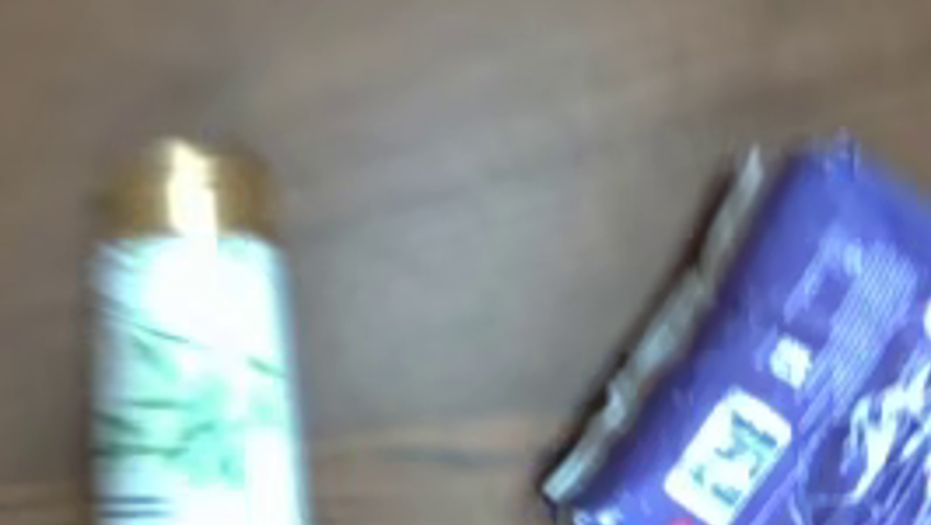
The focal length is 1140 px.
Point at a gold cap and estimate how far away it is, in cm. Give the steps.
Position in the image: (190, 187)
Endpoints: (113, 187), (271, 187)
Apparent size = 271 - 113 = 158 px
Actual size ~ 4.4 cm
Distance from the camera = focal length * actual size / apparent size = 1140 * 4.4 / 158 = 31.7 cm
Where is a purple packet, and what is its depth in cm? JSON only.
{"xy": [841, 470], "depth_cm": 30.0}
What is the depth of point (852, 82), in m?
0.37
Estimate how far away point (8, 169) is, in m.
0.35
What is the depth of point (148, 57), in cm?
35.6
